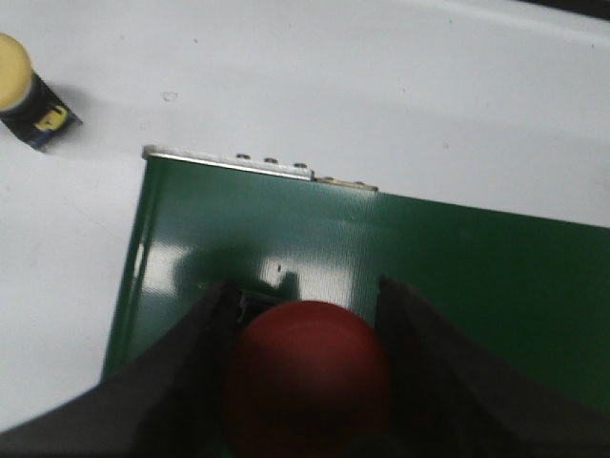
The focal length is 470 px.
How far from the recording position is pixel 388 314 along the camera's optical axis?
0.379ft

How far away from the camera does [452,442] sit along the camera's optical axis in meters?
0.077

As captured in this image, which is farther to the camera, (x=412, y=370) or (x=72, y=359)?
(x=72, y=359)

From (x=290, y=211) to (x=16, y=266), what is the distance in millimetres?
162

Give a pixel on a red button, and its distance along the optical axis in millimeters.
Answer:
(307, 367), 100 millimeters

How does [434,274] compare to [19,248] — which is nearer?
[434,274]

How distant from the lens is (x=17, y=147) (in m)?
0.271

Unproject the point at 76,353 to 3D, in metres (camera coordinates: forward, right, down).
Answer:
(0.261, -0.127, 0.080)

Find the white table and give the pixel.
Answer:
(335, 76)

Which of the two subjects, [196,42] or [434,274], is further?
[196,42]

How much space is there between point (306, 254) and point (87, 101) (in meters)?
0.167

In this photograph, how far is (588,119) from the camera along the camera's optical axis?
32.9 cm

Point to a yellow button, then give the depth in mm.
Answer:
(20,88), 209 mm

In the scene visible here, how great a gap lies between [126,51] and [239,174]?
0.435 ft

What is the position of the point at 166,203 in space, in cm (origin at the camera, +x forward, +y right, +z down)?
(21.2, -6.3, -0.2)

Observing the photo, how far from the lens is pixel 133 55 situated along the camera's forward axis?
0.947ft

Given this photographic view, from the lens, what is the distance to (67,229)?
0.269 meters

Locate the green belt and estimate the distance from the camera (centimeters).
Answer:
(457, 277), 22.9 centimeters

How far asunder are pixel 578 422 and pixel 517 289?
0.182 m

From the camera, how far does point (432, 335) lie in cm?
9.2

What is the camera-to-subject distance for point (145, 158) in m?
0.218
